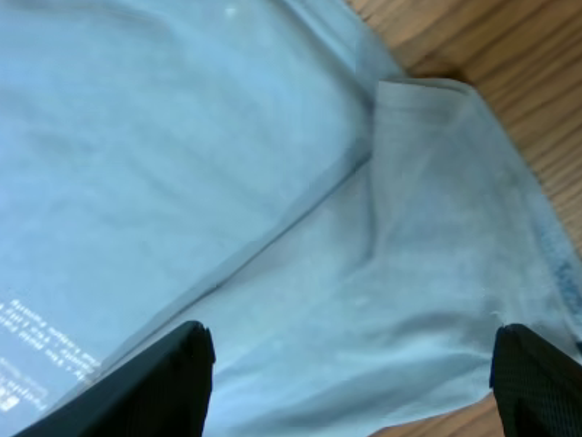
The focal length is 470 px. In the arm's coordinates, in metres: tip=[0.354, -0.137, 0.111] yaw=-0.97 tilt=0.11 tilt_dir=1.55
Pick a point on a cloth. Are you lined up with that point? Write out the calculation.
Cloth: pixel (167, 167)
Spot straight below the gripper: (376, 159)
Offset right in the picture ≈ -0.096 m
Offset up in the picture ≈ -0.008 m
Picture right, in the arm's axes = (cos(yaw), sin(yaw)) = (cos(-0.97), sin(-0.97)) = (0.565, -0.825)
Picture up, in the arm's axes = (-sin(yaw), cos(yaw)) = (0.825, 0.565)
Move = offset right × picture right + offset up × picture up = -0.096 × (0.565, -0.825) + (-0.008) × (0.825, 0.565) = (-0.061, 0.075) m
Goal = tip + move = (0.354, -0.137) + (-0.061, 0.075) = (0.293, -0.062) m
Length of the move = √((-0.061)² + 0.075²) = 0.097 m
Lined up (within 0.02 m)? 0.097 ≥ 0.02, so no
